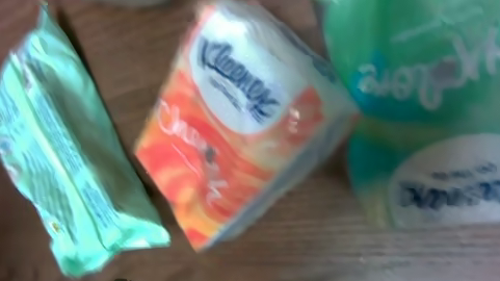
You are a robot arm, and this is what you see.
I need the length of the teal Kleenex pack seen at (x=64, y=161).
11.2 centimeters

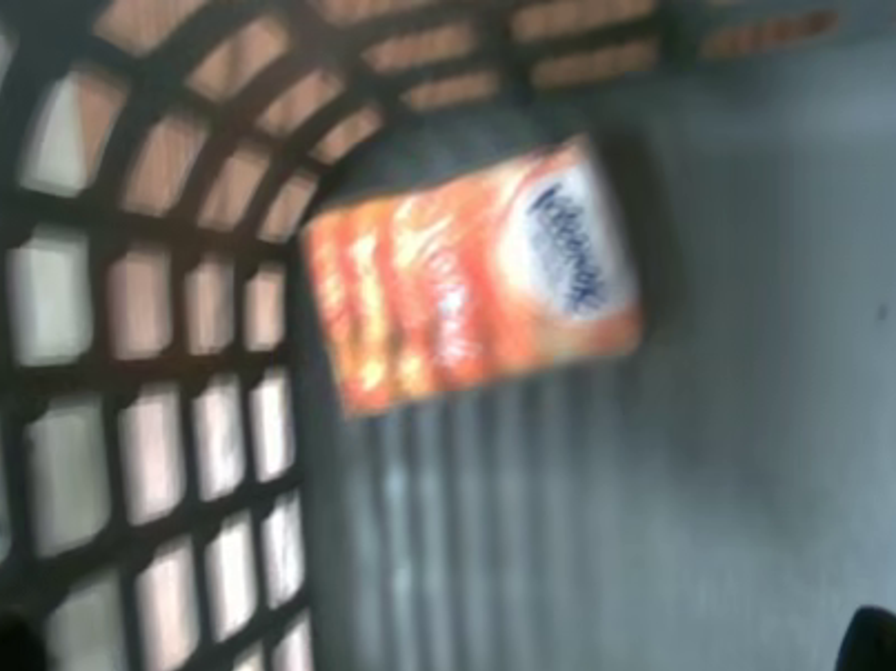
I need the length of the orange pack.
7.5 centimeters

